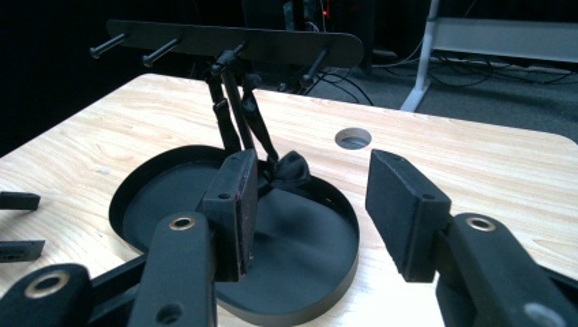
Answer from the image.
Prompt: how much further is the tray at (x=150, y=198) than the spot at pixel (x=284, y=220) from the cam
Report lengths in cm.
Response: 5.8 centimetres

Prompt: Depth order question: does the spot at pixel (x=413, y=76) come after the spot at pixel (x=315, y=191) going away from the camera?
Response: yes

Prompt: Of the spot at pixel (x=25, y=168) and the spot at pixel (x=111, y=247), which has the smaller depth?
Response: the spot at pixel (x=111, y=247)

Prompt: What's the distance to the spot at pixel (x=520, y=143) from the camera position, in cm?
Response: 35.8 centimetres

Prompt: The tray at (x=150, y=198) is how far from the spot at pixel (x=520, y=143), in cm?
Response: 46.5 centimetres

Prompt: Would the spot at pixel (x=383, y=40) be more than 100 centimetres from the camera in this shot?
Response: yes

